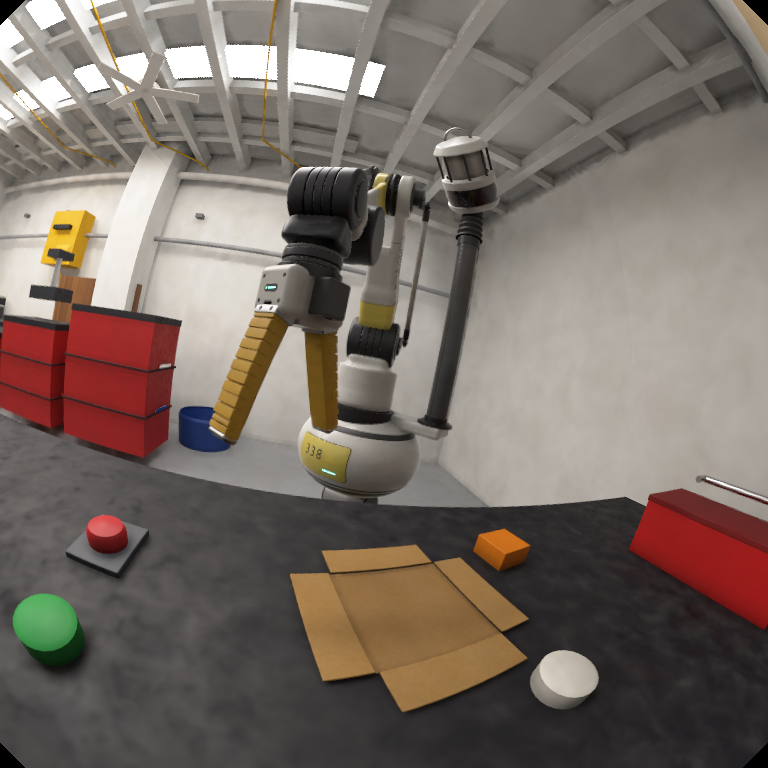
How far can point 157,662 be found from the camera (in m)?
0.141

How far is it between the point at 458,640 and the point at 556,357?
103.36 inches

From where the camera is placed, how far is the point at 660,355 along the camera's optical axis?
4.744 feet

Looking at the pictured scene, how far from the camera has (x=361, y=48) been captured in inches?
50.42

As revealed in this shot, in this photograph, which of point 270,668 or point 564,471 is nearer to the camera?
point 270,668

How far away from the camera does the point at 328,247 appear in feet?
0.925

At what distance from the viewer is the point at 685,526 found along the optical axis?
358 mm

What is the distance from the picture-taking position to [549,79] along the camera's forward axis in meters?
1.194

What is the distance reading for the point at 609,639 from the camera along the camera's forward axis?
233 mm

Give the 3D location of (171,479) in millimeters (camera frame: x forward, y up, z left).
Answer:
(468, -173, 386)

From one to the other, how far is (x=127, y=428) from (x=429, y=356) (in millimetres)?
3442

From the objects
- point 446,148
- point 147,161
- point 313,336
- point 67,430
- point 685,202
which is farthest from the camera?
point 147,161

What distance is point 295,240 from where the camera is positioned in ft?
0.914

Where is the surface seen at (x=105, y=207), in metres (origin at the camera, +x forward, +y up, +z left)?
(2.666, 2.436, 3.843)

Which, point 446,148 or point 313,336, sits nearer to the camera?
point 313,336

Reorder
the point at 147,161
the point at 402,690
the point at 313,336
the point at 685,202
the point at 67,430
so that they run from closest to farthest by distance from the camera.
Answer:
the point at 402,690 < the point at 313,336 < the point at 685,202 < the point at 67,430 < the point at 147,161

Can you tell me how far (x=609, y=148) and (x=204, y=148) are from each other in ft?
14.473

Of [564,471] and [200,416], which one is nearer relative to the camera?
[564,471]

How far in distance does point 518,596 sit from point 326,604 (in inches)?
10.35

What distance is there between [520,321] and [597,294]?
1010 millimetres

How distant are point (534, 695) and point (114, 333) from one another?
2923 mm

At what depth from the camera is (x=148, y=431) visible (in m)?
2.089

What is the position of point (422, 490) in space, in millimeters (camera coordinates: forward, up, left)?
(3129, -1099, -397)
